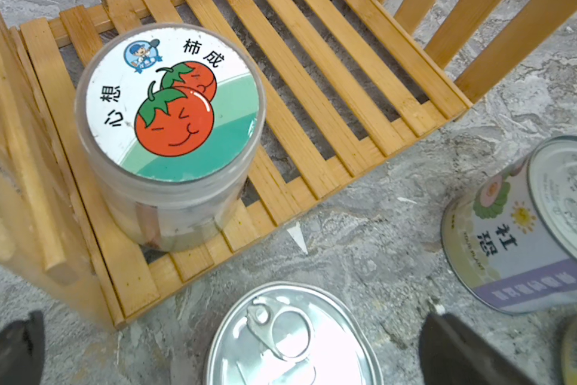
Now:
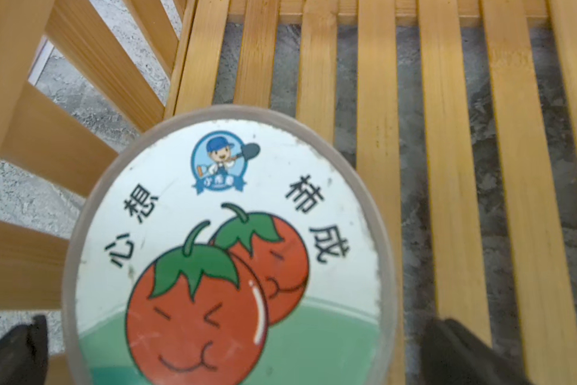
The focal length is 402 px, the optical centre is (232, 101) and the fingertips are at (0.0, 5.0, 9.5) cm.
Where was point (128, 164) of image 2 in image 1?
[89, 80]
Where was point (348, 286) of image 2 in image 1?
[232, 68]
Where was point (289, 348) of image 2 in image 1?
[223, 103]
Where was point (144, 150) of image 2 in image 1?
[94, 71]
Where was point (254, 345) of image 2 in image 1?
[209, 112]
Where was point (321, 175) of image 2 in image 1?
[194, 36]
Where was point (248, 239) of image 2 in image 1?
[179, 77]
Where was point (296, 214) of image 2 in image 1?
[194, 56]
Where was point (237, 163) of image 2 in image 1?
[151, 51]
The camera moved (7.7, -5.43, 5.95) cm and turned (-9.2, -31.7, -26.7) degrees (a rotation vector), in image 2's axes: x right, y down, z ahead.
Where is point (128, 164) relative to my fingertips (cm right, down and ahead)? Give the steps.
In image 1: (89, 80)
Lens distortion: small
Corrected for the turn = (89, 80) rotated by (9.2, 31.7, 26.7) degrees = (350, 6)
Parallax in x = 350 - 128 = 222 px
Pixels from centre = 350 - 232 = 118 px
Depth = (focal length * move right - pixels from centre * move ahead) / parallax = (402 * 7.7 - 118 * 5.95) / 222 = (3095.4 - 702.1) / 222 = 2393.3 / 222 = 10.8 cm
Right of the camera = (x - centre x) * depth / focal length = (128 - 232) * 10.8 / 402 = -2.8 cm
Down from the camera = (y - centre y) * depth / focal length = (164 - 101) * 10.8 / 402 = 1.7 cm
Offset = (right, down, depth) - fingertips = (-2.8, 1.7, 10.8) - (0.0, 5.0, 9.5) = (-2.8, -3.3, 1.3) cm
Would closing now pinch that exact spot? no
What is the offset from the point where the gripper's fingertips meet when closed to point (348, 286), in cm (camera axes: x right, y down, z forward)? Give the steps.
In image 1: (232, 68)
Lens distortion: small
Corrected for the turn = (232, 68) rotated by (9.2, 31.7, 26.7) degrees = (512, 54)
Parallax in y = 54 - 286 = -232 px
Pixels from centre = 54 - 101 = -47 px
Depth = (focal length * move down - pixels from centre * move ahead) / parallax = (402 * (-5.43) - (-47) * 5.95) / (-232) = (-2182.86 - (-279.65)) / (-232) = -1903.21 / (-232) = 8.2 cm
Right of the camera ≈ 2.4 cm
Down from the camera ≈ 3.5 cm
Offset = (right, down, depth) - fingertips = (2.4, 3.5, 8.2) - (0.0, 5.0, 9.5) = (2.4, -1.5, -1.3) cm
Would closing now pinch that exact spot? no
